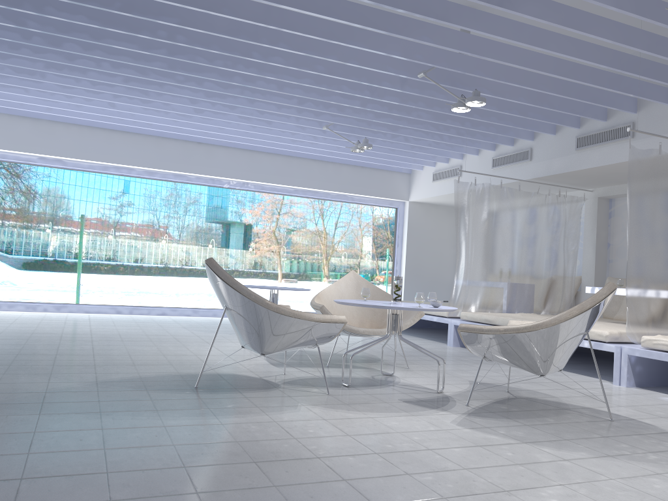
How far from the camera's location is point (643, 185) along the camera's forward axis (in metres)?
4.50

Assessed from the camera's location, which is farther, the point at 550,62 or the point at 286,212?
the point at 286,212

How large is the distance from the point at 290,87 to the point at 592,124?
126 inches

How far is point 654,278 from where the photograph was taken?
14.9ft

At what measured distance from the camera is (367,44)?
446 cm

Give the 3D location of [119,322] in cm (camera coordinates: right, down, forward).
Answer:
(-251, 84, 674)

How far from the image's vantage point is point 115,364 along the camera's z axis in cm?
393

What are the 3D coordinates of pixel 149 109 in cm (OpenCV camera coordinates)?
(-218, -167, 684)

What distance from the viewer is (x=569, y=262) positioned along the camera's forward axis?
718 centimetres

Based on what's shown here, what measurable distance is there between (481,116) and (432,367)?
9.49 ft

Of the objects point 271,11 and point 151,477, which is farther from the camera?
point 271,11

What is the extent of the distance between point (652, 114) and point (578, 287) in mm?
2579

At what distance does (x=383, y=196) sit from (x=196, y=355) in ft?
17.6

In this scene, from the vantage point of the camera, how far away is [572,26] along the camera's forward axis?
153 inches

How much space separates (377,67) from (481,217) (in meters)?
2.46

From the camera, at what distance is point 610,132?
231 inches

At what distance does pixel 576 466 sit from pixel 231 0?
3.55 meters

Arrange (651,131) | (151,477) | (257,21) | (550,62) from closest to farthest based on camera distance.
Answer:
(151,477)
(257,21)
(550,62)
(651,131)

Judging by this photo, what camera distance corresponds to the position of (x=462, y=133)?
6920mm

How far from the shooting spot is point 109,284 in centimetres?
930

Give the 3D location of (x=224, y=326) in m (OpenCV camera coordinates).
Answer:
(-1.34, 0.93, 7.06)

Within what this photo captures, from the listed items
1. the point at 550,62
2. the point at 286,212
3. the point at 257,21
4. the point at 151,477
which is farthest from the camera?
the point at 286,212

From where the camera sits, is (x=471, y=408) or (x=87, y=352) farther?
(x=87, y=352)
